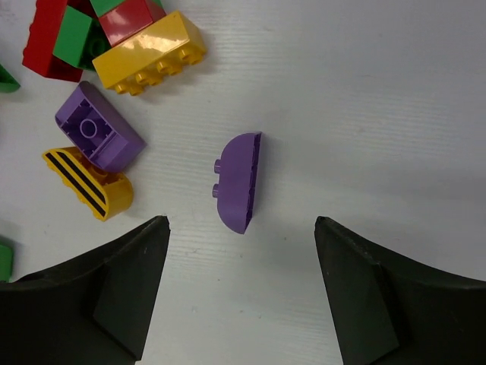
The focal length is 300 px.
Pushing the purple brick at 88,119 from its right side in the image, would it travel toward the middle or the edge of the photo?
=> the edge
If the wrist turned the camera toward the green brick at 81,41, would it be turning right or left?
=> left
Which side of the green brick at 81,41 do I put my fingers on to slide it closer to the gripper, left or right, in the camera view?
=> left
